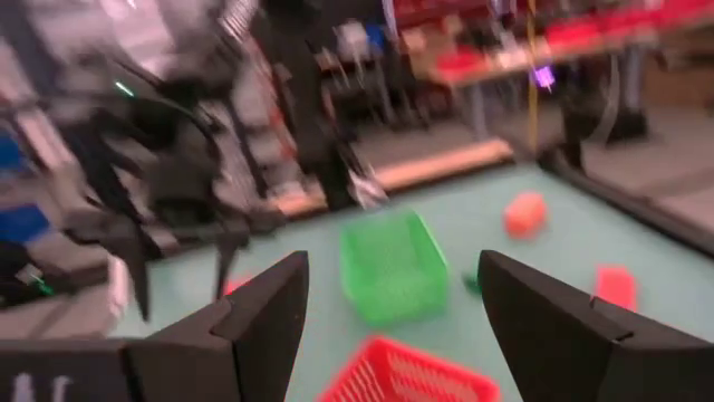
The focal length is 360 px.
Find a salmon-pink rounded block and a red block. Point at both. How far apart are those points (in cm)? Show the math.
Salmon-pink rounded block: at (524, 213), depth ≈ 47.2 cm
Red block: at (616, 288), depth ≈ 34.4 cm
Offset across the image ≈ 7.5 cm
Depth offset = 47.2 - 34.4 = 12.8 cm
Straight-line distance = sqrt(offset across the image^2 + depth offset^2) = sqrt(7.5^2 + 12.8^2) = 14.8 cm
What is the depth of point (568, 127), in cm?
291.0
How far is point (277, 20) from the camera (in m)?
0.55
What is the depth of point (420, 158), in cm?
319.5
